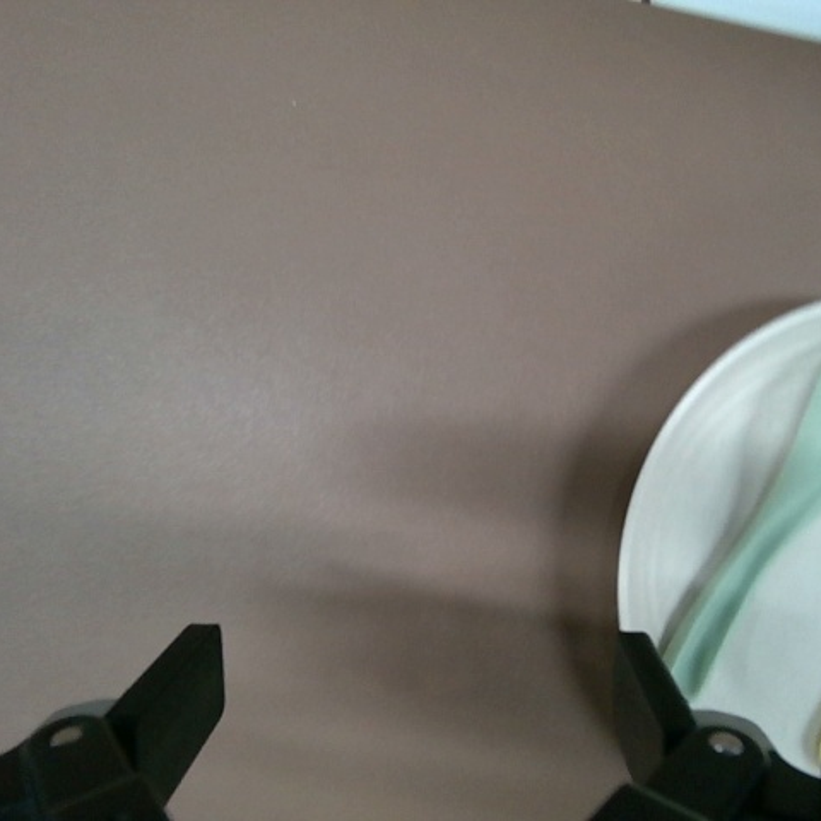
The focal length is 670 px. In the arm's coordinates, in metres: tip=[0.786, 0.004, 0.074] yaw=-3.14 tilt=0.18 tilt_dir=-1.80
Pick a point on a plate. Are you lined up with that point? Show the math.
Plate: at (678, 462)
Where the gripper would land: (424, 608)
Gap right in the image ≈ 0.093 m
Gap up in the image ≈ 0.051 m
Image right, in the arm's axes = (cos(yaw), sin(yaw)) = (cos(-3.14), sin(-3.14)) = (-1.000, -0.002)
Image up, in the arm's axes = (-sin(yaw), cos(yaw)) = (0.002, -1.000)
Move = gap right × image right + gap up × image up = 0.093 × (-1.000, -0.002) + 0.051 × (0.002, -1.000) = (-0.093, -0.051) m
Target = tip + move = (0.786, 0.004) + (-0.093, -0.051) = (0.693, -0.047) m
Length of the move = √((-0.093)² + (-0.051)²) = 0.106 m
Lined up (within 0.02 m)? 0.106 ≥ 0.02, so no
